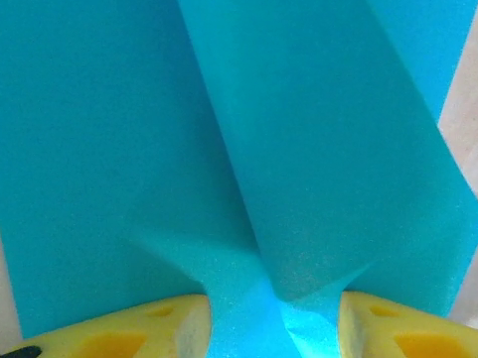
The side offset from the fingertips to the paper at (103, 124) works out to 0.028 meters to the left.
